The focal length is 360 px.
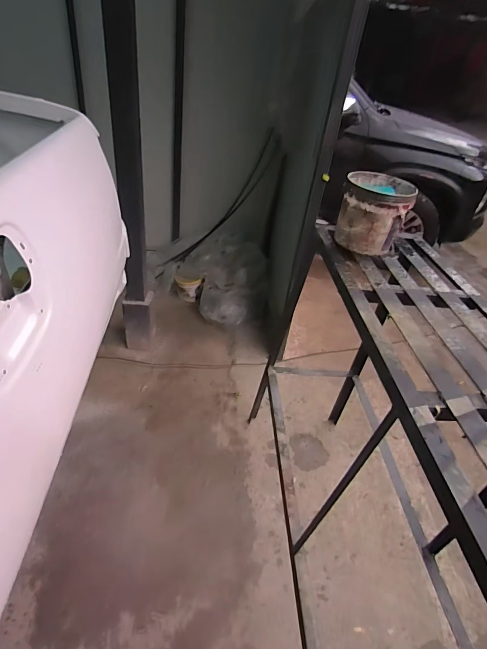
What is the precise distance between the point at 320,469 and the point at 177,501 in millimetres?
749

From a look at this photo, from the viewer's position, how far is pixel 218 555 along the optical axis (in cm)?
147.2

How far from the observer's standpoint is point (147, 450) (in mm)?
1830

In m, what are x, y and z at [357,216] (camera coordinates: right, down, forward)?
(0.329, -0.311, 1.050)

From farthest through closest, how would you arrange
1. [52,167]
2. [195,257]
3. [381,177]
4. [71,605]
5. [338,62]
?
[195,257], [338,62], [71,605], [381,177], [52,167]

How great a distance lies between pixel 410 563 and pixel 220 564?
2.627 feet

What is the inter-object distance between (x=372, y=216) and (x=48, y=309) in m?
0.85

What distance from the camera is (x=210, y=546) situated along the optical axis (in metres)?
1.50

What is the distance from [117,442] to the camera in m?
1.81

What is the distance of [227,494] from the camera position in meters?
1.67

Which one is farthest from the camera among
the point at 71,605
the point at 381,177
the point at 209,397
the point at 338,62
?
the point at 209,397

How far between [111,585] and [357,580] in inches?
38.13

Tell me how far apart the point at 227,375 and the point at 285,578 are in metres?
1.16

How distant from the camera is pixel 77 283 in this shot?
2.590 feet

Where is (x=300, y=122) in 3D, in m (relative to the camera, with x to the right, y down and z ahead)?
(0.366, -1.296, 2.323)

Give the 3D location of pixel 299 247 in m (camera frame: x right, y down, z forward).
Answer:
(0.298, -0.411, 1.930)

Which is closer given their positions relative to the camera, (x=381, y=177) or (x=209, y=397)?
(x=381, y=177)

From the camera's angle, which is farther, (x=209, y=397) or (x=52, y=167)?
(x=209, y=397)

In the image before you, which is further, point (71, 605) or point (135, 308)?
point (135, 308)

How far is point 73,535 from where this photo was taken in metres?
1.50

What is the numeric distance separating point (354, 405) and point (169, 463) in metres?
1.09

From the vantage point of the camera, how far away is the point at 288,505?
1.22 metres

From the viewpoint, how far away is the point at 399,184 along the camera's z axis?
111.1 centimetres
